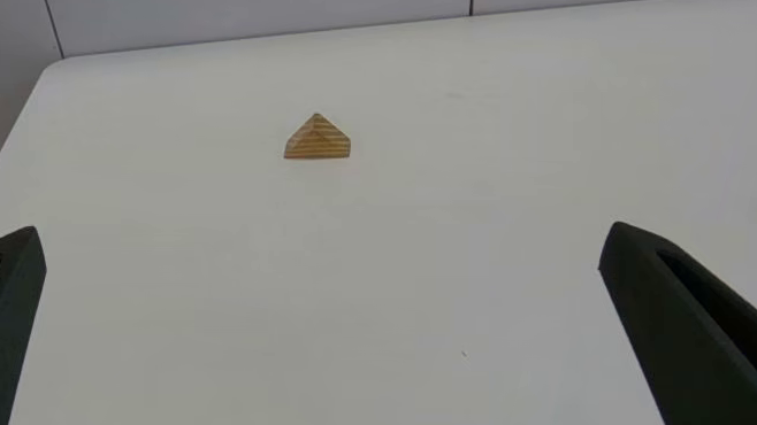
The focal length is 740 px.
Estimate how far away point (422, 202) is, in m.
0.49
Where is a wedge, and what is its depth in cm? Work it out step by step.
Position in the image: (319, 139)
Endpoints: (291, 136), (348, 136)
Apparent size = 348 - 291 = 57 px
Actual size: about 4.1 cm
Depth = focal length * actual size / apparent size = 740 * 4.1 / 57 = 53.2 cm
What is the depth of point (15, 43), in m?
0.73
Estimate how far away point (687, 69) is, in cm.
58.9
